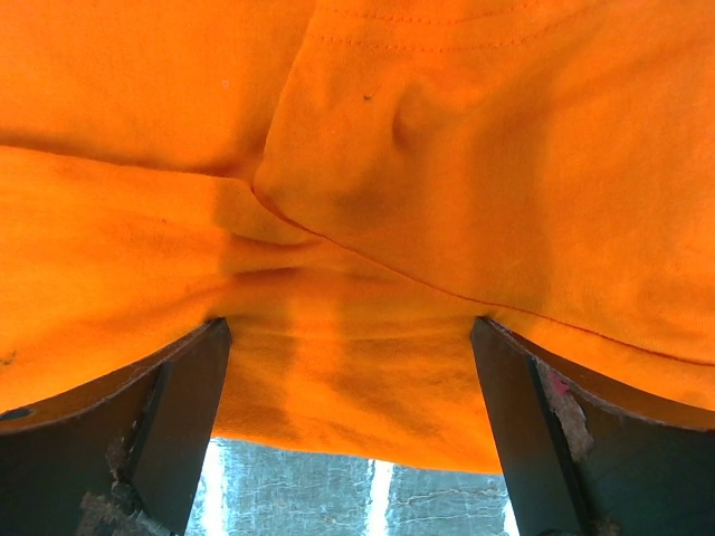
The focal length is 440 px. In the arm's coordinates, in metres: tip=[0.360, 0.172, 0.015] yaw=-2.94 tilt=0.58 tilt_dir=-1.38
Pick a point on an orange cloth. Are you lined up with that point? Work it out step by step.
Orange cloth: at (349, 178)
Where the gripper would land: (349, 329)
Offset right in the picture ≈ 0.000 m
Offset up in the picture ≈ 0.051 m
Picture right, in the arm's axes = (cos(yaw), sin(yaw)) = (cos(-2.94), sin(-2.94)) = (-0.980, -0.200)
Picture up, in the arm's axes = (-sin(yaw), cos(yaw)) = (0.200, -0.980)
Move = offset right × picture right + offset up × picture up = 0.000 × (-0.980, -0.200) + 0.051 × (0.200, -0.980) = (0.010, -0.050) m
New position = tip + move = (0.360, 0.172) + (0.010, -0.050) = (0.370, 0.122) m
Distance to move = √(0.010² + (-0.050)²) = 0.051 m
Lined up (within 0.02 m)? 0.051 ≥ 0.02, so no
